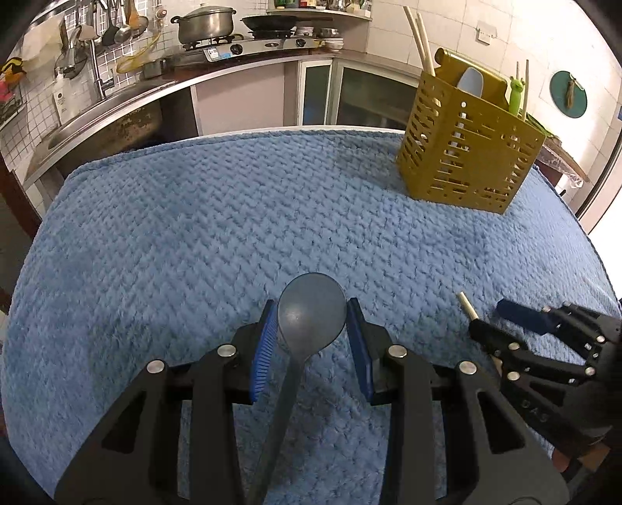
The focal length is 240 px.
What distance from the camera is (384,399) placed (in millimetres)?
62

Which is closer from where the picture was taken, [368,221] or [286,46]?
[368,221]

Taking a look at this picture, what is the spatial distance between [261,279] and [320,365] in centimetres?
7.3

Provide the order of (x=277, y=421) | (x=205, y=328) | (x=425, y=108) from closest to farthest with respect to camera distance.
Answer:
(x=277, y=421) → (x=205, y=328) → (x=425, y=108)

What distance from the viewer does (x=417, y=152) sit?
0.223 meters

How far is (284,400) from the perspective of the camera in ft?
0.334

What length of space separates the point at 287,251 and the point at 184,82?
74.3cm

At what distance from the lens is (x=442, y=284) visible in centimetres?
17.6

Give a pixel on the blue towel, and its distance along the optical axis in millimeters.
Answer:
(194,233), 191 millimeters

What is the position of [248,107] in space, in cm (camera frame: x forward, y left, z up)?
(92.7, 28.0, 63.4)

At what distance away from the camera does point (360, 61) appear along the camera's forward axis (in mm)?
1009

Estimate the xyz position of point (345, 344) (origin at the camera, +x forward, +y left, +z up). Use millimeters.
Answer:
(145, -22, -62)

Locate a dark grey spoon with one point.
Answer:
(311,310)

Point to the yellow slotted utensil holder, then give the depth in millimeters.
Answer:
[467,151], 187 millimeters

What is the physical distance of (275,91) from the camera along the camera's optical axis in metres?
0.997

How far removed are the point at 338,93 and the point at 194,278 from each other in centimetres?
145.1

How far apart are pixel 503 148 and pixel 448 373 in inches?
9.44

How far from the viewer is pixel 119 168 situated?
0.254 meters

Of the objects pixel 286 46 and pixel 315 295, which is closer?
pixel 315 295

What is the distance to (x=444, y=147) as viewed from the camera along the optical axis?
18.8cm
